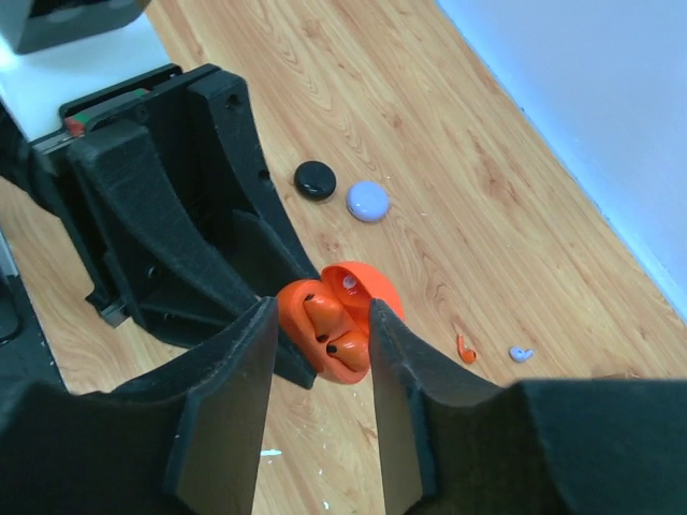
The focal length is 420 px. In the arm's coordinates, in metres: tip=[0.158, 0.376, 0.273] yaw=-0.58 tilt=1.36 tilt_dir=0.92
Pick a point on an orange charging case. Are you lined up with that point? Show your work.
Orange charging case: at (323, 313)
Where the gripper would land, going straight down: (314, 319)
Offset right in the image ≈ 0.004 m
Offset up in the image ≈ 0.003 m
Image right, in the arm's axes = (cos(yaw), sin(yaw)) = (cos(-0.58), sin(-0.58)) = (0.836, -0.548)
Image up, in the arm's axes = (-sin(yaw), cos(yaw)) = (0.548, 0.836)
Move = offset right · image right + offset up · image up = 0.004 · (0.836, -0.548) + 0.003 · (0.548, 0.836) = (0.005, 0.000) m
Target = tip + move = (0.158, 0.376) + (0.005, 0.000) = (0.163, 0.376) m
Distance to move = √(0.005² + 0.000²) = 0.005 m
Lined up (within 0.02 m)? 0.005 < 0.02, so yes
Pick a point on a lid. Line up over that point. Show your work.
Lid: at (356, 283)
Where the gripper would land, going straight down: (314, 319)
Offset right in the image ≈ 0.014 m
Offset up in the image ≈ 0.013 m
Image right, in the arm's axes = (cos(yaw), sin(yaw)) = (cos(-0.58), sin(-0.58)) = (0.836, -0.548)
Image up, in the arm's axes = (-sin(yaw), cos(yaw)) = (0.548, 0.836)
Move = offset right · image right + offset up · image up = 0.014 · (0.836, -0.548) + 0.013 · (0.548, 0.836) = (0.019, 0.003) m
Target = tip + move = (0.158, 0.376) + (0.019, 0.003) = (0.177, 0.379) m
Distance to move = √(0.019² + 0.003²) = 0.019 m
Lined up before the move (within 0.02 m)? 0.019 < 0.02, so yes
